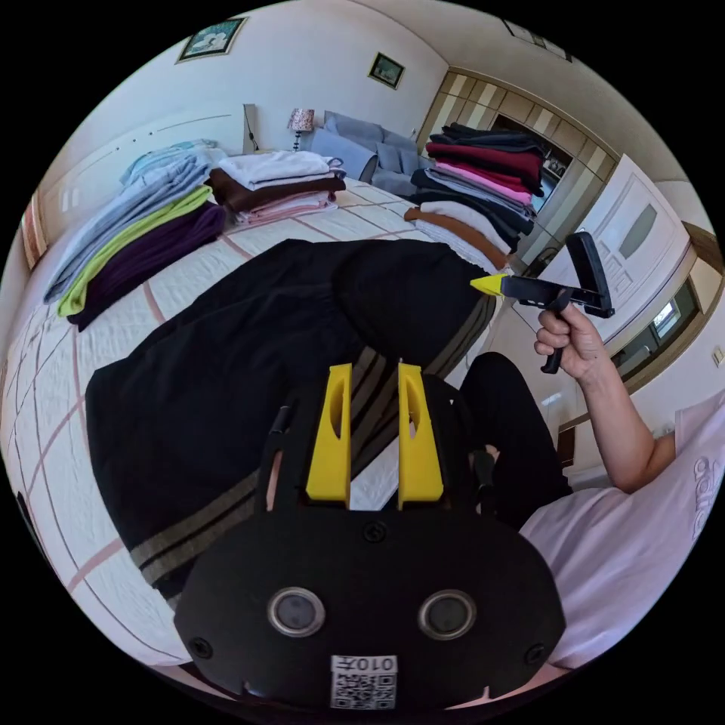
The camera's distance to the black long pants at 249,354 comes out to 274 mm.
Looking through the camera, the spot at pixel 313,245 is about 431 mm away.
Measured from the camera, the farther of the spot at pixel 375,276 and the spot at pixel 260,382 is the spot at pixel 375,276.
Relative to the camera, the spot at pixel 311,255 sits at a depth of 410 mm.
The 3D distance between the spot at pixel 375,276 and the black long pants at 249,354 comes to 296 mm.
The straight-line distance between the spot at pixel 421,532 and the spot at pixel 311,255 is 483 mm.
